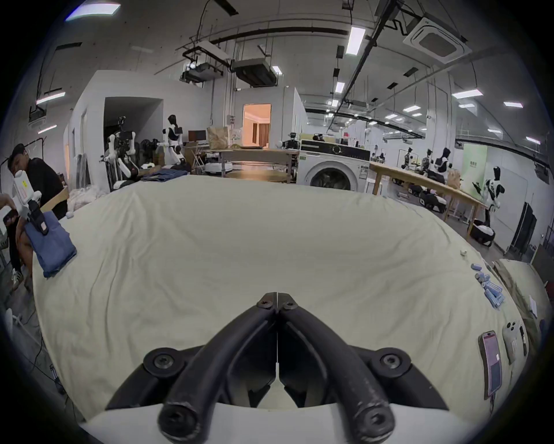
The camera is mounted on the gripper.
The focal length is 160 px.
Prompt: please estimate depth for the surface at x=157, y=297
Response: The surface at x=157, y=297 is at a depth of 0.20m.

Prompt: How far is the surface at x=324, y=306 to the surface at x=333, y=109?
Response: The Euclidean distance from the surface at x=324, y=306 to the surface at x=333, y=109 measures 8.79m.

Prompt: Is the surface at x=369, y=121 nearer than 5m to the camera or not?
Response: Nope

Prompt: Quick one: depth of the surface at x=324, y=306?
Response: The surface at x=324, y=306 has a depth from the camera of 0.23m.

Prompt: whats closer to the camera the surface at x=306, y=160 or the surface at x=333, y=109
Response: Between the surface at x=333, y=109 and the surface at x=306, y=160, the nearer to the camera turns out to be the surface at x=306, y=160.

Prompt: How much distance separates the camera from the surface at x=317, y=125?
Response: The photo places the surface at x=317, y=125 at a depth of 6.96m.

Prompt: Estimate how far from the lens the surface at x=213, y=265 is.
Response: The depth of the surface at x=213, y=265 is 0.29m.

